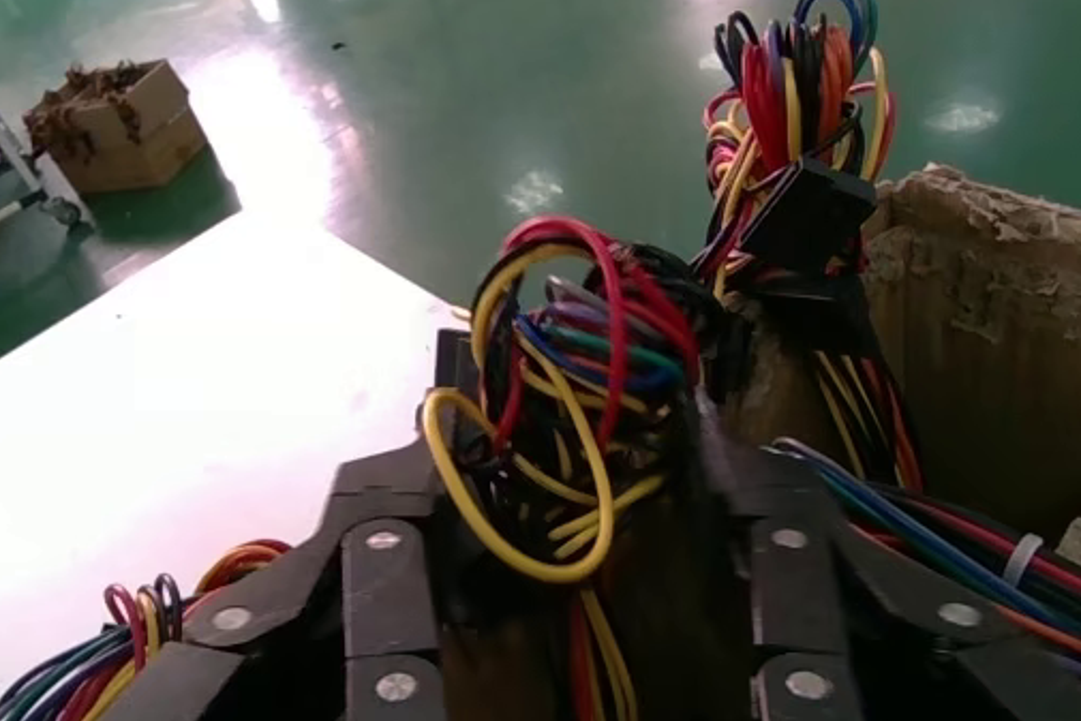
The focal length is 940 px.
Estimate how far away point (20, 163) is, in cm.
256.9
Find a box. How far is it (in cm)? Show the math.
Location: (112, 123)
Endpoints: (30, 137), (196, 119)
Size in the image = sqrt((196 - 30)^2 + (137 - 119)^2) = 167 px
True size: about 44.3 cm
Distance from the camera = focal length * true size / size in the image = 940 * 44.3 / 167 = 249.4 cm
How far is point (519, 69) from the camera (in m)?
2.552
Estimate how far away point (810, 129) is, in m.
0.159
